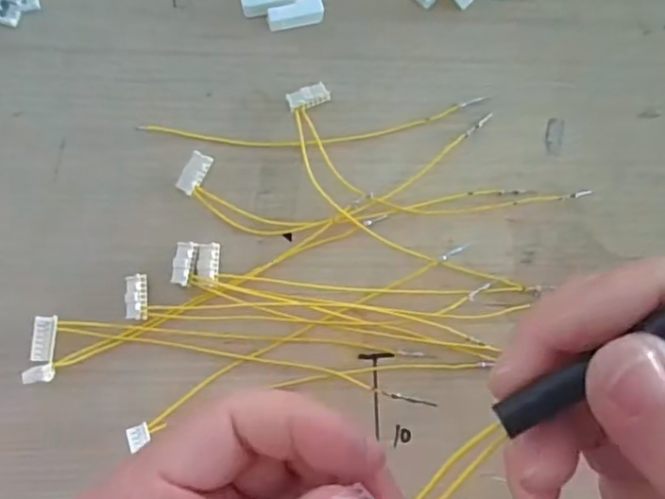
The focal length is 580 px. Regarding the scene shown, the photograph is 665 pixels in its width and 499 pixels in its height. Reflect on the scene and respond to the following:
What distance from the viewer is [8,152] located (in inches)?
10.50

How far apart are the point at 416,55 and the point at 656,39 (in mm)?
129

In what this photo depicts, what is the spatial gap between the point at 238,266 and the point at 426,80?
13.1 cm

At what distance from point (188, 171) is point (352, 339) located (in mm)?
108

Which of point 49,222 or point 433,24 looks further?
point 433,24

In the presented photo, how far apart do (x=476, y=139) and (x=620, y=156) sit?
0.07m

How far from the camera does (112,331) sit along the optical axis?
0.846 feet

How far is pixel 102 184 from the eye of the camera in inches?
10.59

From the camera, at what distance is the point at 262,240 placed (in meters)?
0.27

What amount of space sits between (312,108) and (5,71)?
0.474 feet

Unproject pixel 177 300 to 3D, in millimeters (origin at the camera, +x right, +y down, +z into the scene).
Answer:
(-70, 23, 262)

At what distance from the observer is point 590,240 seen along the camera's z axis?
0.29m

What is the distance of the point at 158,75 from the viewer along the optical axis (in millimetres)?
281

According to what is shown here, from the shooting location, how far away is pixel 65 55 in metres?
0.28

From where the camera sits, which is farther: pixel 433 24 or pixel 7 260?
pixel 433 24

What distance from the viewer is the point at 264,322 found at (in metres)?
0.27

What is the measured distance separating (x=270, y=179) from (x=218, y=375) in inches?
3.69

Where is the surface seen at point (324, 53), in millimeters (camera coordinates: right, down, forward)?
(-4, -97, 288)

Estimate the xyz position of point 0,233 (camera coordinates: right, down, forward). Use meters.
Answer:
(-0.150, -0.007, 0.264)

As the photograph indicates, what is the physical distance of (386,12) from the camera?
29.5cm

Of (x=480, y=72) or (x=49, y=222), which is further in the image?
(x=480, y=72)
